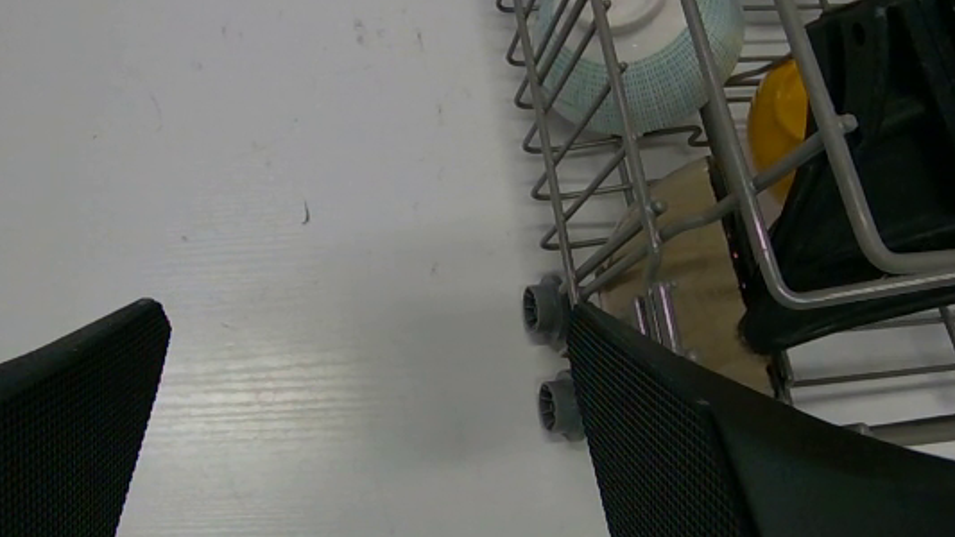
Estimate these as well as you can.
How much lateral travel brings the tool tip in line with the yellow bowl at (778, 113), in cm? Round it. right by 20 centimeters
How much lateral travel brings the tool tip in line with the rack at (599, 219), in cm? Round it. right by 13 centimeters
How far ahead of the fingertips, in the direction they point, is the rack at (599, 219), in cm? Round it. 19 centimeters
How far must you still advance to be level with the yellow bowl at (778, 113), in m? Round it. 0.19 meters
